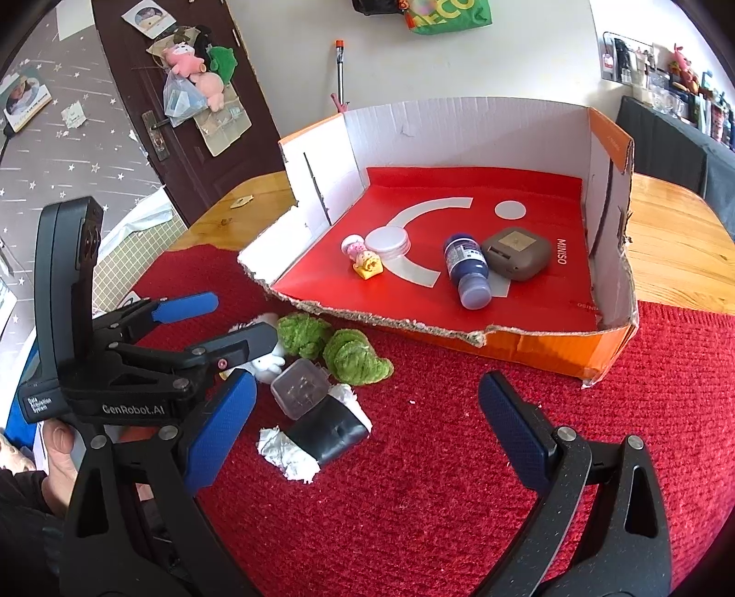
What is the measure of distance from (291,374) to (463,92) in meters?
1.439

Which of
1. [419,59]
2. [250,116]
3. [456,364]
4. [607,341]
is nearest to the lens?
[607,341]

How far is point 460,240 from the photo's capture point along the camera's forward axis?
193mm

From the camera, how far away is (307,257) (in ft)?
0.898

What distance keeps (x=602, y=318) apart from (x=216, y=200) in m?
1.589

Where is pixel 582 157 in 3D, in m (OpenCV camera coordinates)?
(0.208, -0.131, 0.188)

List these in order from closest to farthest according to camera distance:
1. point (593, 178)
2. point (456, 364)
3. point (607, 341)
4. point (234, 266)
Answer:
point (607, 341) → point (456, 364) → point (593, 178) → point (234, 266)

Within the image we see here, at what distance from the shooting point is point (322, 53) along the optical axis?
1.127 metres

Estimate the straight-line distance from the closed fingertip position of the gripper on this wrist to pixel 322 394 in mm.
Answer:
45

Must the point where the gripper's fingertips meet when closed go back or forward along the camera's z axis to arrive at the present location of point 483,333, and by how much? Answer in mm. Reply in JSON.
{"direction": "back", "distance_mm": 19}

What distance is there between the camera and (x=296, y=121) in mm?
1536

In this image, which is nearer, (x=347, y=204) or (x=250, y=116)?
(x=347, y=204)

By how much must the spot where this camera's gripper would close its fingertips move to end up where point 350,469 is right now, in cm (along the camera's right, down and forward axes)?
(-1.0, 5.8, 0.3)

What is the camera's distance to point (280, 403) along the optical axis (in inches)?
6.38

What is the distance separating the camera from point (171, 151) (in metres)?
0.970

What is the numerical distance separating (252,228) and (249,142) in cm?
141.6

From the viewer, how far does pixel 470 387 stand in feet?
0.482

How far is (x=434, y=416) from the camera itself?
14.2cm

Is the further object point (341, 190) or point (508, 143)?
point (341, 190)

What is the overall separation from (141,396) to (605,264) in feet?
0.881

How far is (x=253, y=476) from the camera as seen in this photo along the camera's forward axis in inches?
5.47

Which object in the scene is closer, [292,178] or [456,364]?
[456,364]

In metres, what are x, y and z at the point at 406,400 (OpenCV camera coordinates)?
(0.023, 0.061, 0.154)

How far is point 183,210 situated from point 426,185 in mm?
1276

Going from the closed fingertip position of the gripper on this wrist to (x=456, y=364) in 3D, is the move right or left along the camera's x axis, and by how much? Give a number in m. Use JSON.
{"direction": "right", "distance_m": 0.053}

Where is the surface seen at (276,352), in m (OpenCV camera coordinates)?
(-0.061, 0.040, 0.185)

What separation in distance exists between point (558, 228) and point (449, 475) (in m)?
0.221
